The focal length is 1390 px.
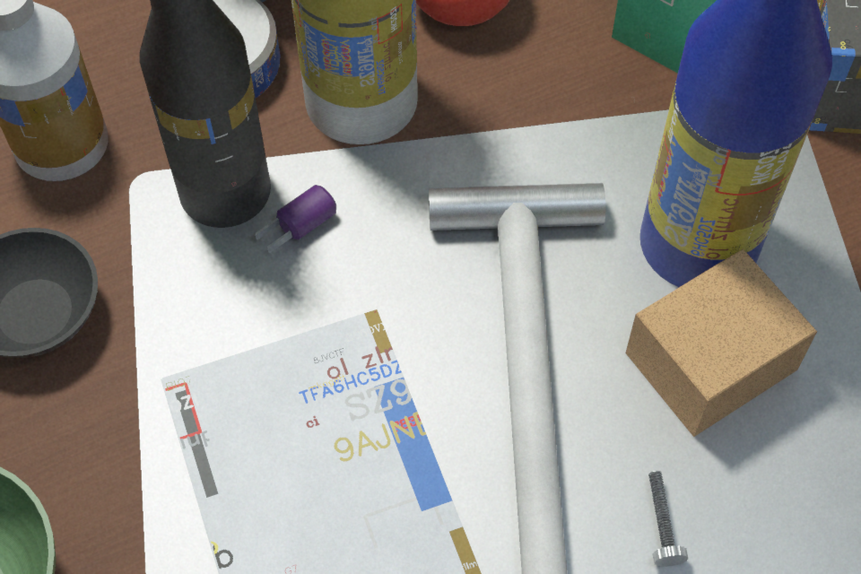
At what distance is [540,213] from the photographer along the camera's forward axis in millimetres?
872

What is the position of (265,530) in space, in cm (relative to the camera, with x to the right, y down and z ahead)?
(-9.2, 13.6, 77.9)

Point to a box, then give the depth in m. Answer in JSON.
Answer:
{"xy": [718, 342], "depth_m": 0.792}

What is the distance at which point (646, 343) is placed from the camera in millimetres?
811

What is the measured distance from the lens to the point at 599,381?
837 mm

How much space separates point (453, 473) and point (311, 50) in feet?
0.890

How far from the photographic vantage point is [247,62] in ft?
2.602

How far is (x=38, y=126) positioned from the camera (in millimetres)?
859

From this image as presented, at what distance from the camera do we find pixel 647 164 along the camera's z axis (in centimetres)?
91.5

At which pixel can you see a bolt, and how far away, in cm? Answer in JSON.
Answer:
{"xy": [665, 526], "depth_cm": 77.8}

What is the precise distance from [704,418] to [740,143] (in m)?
0.166

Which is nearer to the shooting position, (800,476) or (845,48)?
(800,476)

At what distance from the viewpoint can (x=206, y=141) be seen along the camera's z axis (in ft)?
2.658

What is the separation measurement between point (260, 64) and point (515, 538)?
1.163 ft

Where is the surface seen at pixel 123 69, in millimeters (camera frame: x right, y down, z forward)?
(-211, -149, 956)

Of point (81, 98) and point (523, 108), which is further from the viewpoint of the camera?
point (523, 108)

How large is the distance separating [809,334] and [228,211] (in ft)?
1.183

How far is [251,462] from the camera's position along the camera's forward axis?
800 millimetres

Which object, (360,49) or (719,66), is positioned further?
(360,49)
